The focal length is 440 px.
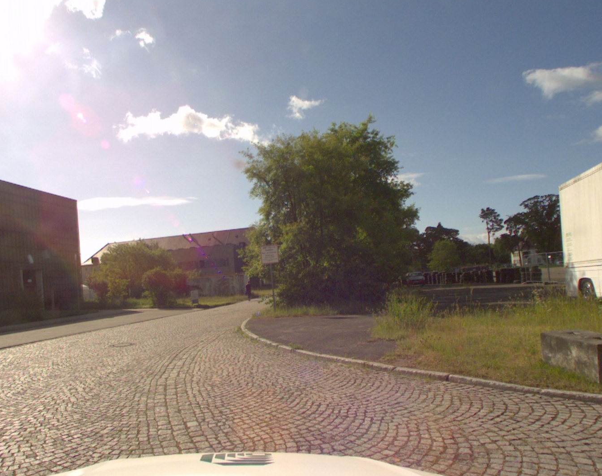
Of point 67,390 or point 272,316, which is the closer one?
point 67,390

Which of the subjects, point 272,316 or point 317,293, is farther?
point 317,293

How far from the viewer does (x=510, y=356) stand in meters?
6.78

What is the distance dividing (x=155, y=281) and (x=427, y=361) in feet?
91.5

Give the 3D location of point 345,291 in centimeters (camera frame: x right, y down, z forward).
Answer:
(177, 234, 1924)

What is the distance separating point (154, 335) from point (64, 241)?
28.6m

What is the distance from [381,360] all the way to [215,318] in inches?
526

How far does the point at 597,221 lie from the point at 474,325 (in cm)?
482

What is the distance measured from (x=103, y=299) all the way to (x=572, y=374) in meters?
37.4

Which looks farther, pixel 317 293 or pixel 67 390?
pixel 317 293

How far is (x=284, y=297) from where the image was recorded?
66.7 ft

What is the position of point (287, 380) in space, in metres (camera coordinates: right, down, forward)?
(-0.25, 2.20, 6.68)

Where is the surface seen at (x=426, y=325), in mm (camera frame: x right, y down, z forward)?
(2821, 2040, 10629)

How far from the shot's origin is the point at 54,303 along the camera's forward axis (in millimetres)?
33471

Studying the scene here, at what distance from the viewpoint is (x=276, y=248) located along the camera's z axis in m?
18.5

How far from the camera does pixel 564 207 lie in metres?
14.6

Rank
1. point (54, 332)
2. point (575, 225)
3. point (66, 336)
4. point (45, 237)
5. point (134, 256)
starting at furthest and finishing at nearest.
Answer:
1. point (134, 256)
2. point (45, 237)
3. point (54, 332)
4. point (66, 336)
5. point (575, 225)

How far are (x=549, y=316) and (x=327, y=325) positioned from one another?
212 inches

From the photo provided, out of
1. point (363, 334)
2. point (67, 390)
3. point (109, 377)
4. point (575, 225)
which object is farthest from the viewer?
point (575, 225)

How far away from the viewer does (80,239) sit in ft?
128

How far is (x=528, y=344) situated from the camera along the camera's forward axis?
7.46m

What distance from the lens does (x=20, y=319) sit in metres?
21.9

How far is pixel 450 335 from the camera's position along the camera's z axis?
8.97m
